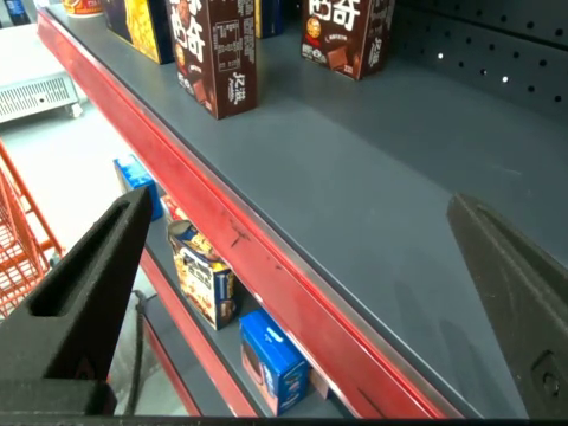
Q: Tell me which of point (x=398, y=269) and point (x=231, y=43) is more distant from the lens.
A: point (x=231, y=43)
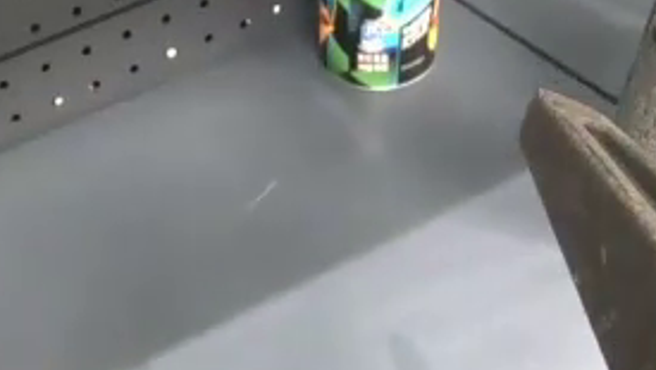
Q: Tell me which of point (x=244, y=251) and point (x=275, y=53) is more distant from the lens.
A: point (x=275, y=53)
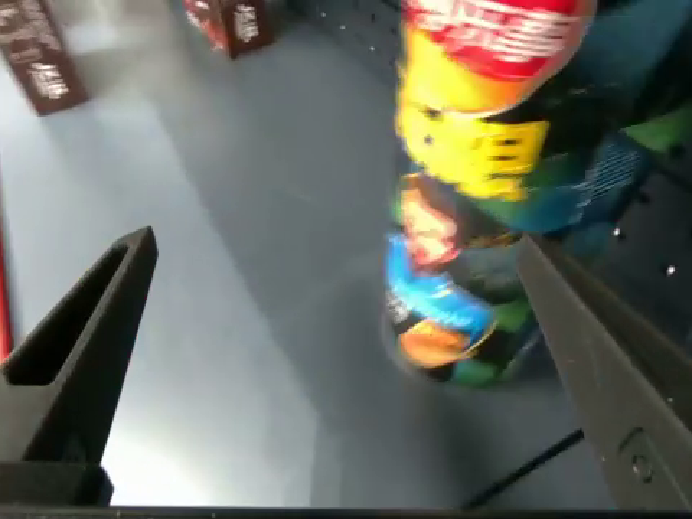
Q: Tell me which of point (x=234, y=477) and point (x=378, y=178) is more distant from the lens.
A: point (x=378, y=178)
